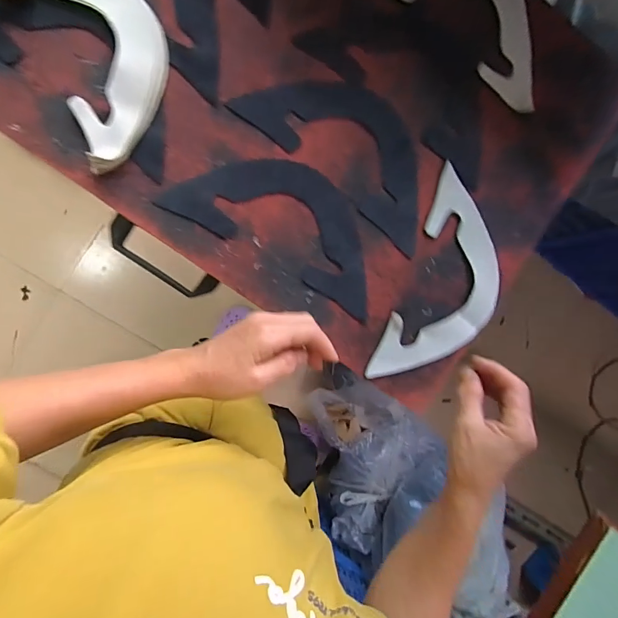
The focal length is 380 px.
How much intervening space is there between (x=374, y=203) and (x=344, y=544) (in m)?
0.97

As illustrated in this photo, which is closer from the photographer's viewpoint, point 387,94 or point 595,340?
point 387,94

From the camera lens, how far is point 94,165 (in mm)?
395

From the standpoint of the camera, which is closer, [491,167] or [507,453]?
[507,453]

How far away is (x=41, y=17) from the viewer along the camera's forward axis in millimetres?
402

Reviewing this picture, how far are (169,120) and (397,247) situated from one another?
0.29 m

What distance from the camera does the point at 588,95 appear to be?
45.5 cm

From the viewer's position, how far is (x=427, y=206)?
0.46 meters

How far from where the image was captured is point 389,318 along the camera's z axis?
46.1cm

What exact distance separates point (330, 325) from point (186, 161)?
24.7cm

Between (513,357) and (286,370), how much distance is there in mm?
1333

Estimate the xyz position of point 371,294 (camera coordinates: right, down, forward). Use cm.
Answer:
(7.5, -1.8, 45.9)

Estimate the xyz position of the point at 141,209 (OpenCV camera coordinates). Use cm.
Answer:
(-18.3, -10.9, 42.2)

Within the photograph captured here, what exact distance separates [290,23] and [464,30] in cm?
20.3

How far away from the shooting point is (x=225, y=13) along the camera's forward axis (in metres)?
0.42

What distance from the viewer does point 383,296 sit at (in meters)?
0.46

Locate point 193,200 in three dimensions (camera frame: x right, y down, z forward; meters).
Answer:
(-0.129, -0.121, 0.432)

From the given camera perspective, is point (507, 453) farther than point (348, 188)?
No

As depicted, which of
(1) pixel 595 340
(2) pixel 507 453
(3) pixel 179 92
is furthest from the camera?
(1) pixel 595 340

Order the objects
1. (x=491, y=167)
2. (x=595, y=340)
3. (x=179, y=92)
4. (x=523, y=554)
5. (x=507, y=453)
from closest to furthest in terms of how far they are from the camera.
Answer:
(x=507, y=453) → (x=179, y=92) → (x=491, y=167) → (x=595, y=340) → (x=523, y=554)

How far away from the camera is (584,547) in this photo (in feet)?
1.99

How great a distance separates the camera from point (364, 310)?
1.500ft

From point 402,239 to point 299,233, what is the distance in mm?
122
